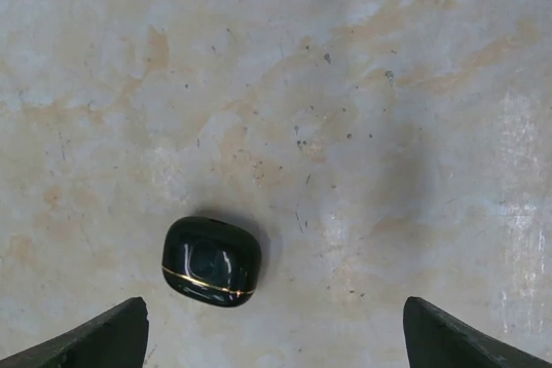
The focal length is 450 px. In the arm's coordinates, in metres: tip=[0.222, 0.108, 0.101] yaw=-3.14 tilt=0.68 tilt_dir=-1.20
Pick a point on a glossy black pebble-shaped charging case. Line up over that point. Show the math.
Glossy black pebble-shaped charging case: at (212, 255)
Where the gripper would land: (325, 243)
Gap right in the image ≈ -0.054 m
Gap up in the image ≈ -0.006 m
Image right, in the arm's axes = (cos(yaw), sin(yaw)) = (cos(-3.14), sin(-3.14)) = (-1.000, -0.002)
Image up, in the arm's axes = (-sin(yaw), cos(yaw)) = (0.002, -1.000)
Move = gap right * image right + gap up * image up = -0.054 * (-1.000, -0.002) + (-0.006) * (0.002, -1.000) = (0.054, 0.006) m
Goal = tip + move = (0.222, 0.108) + (0.054, 0.006) = (0.276, 0.114) m
Distance to move = sqrt(0.054^2 + 0.006^2) = 0.054 m
Already lined up (within 0.02 m)? 0.054 >= 0.02, so no
